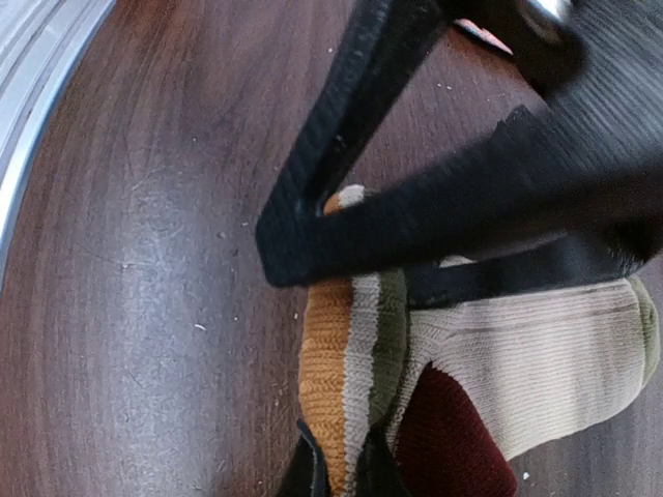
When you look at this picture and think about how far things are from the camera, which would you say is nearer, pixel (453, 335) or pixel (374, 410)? Pixel (374, 410)
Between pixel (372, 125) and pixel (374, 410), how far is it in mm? Approximately 63 mm
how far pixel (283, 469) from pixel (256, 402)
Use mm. Approximately 23 mm
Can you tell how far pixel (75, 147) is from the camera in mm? Approximately 114 mm
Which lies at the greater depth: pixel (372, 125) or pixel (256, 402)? Pixel (256, 402)
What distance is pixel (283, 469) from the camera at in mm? Approximately 92 mm
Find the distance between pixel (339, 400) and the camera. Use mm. Approximately 74 mm
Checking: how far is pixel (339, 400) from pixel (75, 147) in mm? Approximately 139 mm
